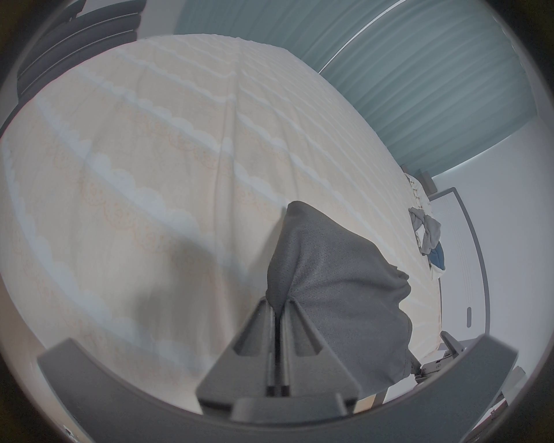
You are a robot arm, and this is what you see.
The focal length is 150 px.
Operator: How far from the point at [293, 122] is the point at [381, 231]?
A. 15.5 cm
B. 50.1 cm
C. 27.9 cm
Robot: C
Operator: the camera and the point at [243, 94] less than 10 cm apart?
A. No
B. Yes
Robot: A
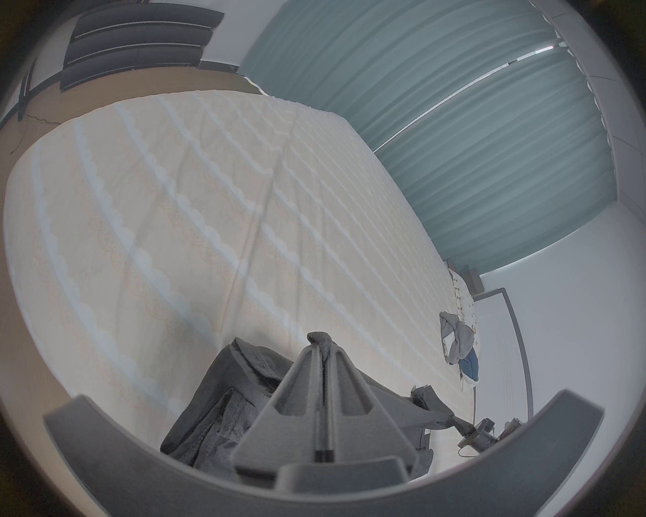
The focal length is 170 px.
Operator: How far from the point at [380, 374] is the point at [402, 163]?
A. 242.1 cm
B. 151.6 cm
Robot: B
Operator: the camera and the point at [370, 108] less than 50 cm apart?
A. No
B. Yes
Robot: A
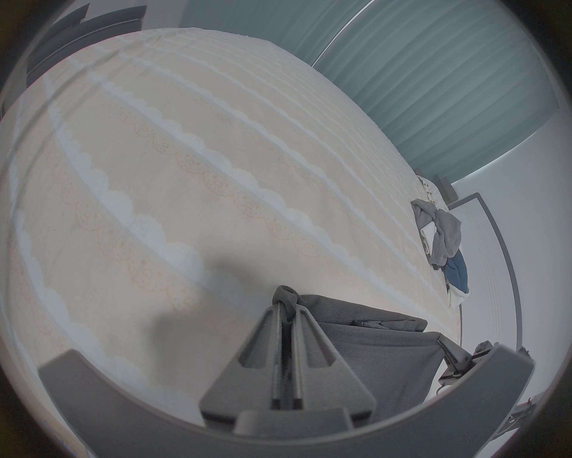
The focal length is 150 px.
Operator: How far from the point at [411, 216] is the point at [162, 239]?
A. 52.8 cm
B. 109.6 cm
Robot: A
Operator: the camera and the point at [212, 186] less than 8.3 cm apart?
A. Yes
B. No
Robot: B
